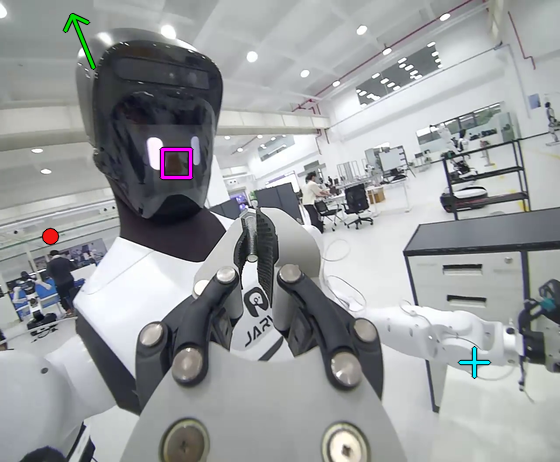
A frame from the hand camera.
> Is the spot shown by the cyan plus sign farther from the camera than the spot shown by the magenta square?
Yes
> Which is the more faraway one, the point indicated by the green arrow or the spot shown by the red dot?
The spot shown by the red dot
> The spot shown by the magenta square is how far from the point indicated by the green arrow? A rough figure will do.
4.0 meters
